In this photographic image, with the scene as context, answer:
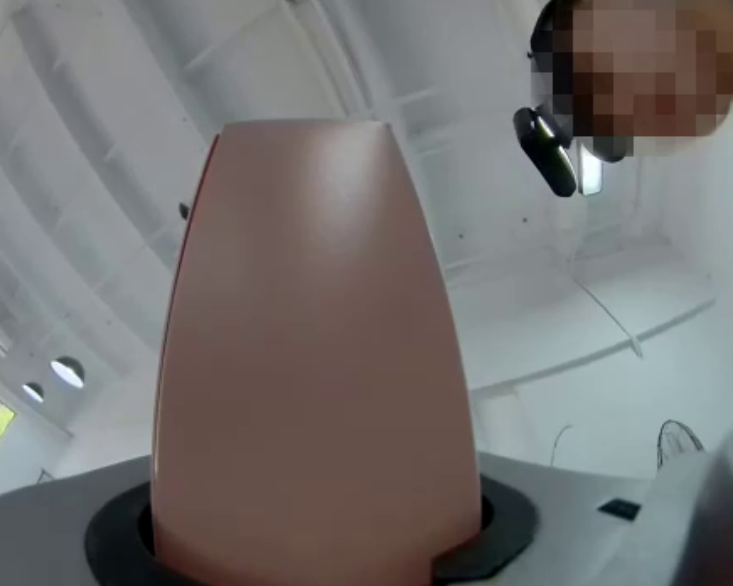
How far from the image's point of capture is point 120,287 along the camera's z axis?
2.33m

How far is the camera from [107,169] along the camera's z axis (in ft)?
5.65

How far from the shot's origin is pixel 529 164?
6.396ft

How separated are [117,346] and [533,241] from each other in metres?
5.47

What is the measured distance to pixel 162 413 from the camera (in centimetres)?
5.0

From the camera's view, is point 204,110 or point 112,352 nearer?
point 204,110

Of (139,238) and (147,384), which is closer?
(139,238)

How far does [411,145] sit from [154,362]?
434.3cm

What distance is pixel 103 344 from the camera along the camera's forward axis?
252.9cm

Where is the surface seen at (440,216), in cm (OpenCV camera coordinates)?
(66.6, -68.2, 225.8)

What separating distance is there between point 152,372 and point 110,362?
825 mm

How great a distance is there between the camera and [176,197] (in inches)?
81.36

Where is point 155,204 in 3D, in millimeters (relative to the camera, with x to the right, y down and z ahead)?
(-2155, -1003, 2068)

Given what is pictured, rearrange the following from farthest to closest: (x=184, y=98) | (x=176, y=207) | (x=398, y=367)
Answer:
(x=176, y=207) → (x=184, y=98) → (x=398, y=367)

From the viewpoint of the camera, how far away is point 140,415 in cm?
232.5

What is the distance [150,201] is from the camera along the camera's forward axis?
203.9 cm

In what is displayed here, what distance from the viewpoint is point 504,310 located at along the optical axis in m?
2.10

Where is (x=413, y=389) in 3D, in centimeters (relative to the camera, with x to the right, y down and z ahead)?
(1.3, 2.6, 6.7)

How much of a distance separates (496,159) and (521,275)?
1078 mm

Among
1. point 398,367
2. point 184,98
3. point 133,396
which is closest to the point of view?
point 398,367

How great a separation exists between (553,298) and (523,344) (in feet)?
1.96

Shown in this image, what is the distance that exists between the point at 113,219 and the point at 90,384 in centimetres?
303.1

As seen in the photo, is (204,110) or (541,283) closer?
(204,110)
